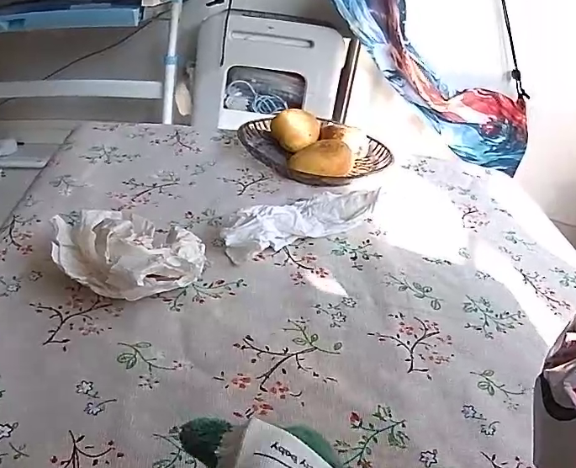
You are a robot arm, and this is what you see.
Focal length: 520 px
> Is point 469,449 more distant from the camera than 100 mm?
yes
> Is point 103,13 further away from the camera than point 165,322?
yes
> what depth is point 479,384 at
275 mm
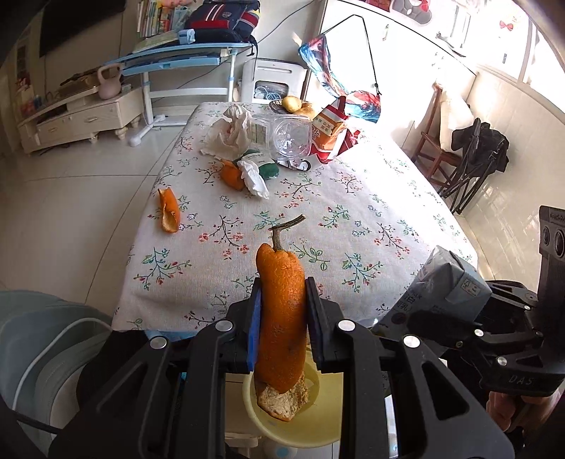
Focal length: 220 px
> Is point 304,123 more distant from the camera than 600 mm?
no
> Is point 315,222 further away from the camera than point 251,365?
yes
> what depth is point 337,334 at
74 mm
